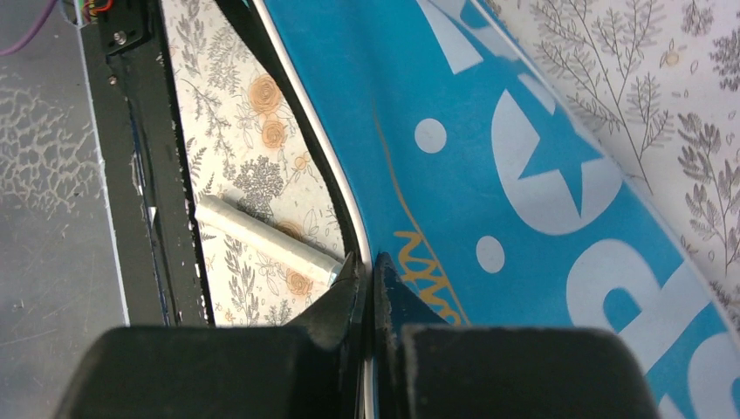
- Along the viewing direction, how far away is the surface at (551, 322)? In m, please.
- 0.252 meters
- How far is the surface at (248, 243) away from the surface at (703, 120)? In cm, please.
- 37.4 centimeters
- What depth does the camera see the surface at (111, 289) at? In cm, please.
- 46.0 centimeters
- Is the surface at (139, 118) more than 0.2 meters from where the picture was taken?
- yes
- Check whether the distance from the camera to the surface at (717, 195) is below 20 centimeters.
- no
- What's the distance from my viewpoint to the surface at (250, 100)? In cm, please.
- 38.1 centimeters
